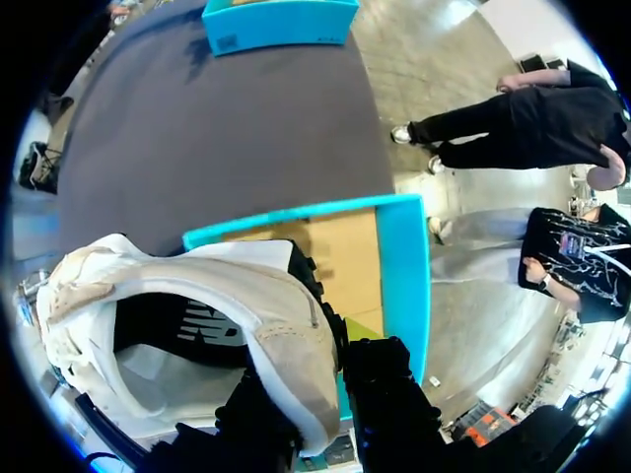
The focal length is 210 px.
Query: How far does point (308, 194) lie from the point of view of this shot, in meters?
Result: about 0.358 m
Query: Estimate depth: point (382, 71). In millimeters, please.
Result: about 1119 mm
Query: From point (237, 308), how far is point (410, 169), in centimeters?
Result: about 140.1 cm
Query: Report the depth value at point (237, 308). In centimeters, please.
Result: about 6.8 cm
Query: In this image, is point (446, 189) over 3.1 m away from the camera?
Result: no
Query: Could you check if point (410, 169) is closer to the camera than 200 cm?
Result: yes
